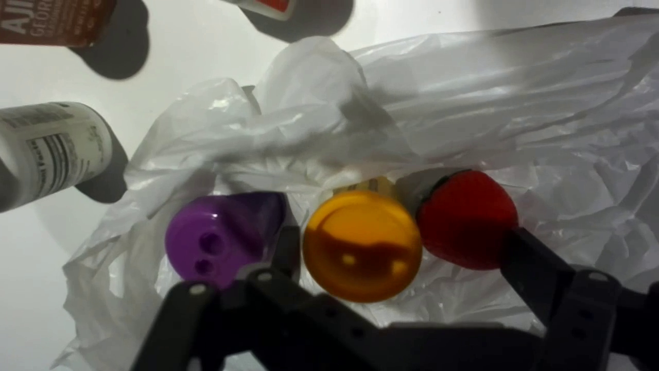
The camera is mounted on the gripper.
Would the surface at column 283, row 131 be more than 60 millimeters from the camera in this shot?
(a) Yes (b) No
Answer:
(a)
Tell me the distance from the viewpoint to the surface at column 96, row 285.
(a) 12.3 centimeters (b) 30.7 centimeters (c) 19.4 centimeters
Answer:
(c)
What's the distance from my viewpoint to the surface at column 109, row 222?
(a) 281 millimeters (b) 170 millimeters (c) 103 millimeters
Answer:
(b)
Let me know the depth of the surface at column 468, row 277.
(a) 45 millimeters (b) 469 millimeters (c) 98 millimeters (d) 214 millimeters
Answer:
(d)
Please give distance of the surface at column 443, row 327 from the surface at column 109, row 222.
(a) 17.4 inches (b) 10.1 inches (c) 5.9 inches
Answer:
(c)
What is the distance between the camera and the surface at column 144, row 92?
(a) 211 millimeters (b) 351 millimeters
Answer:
(a)
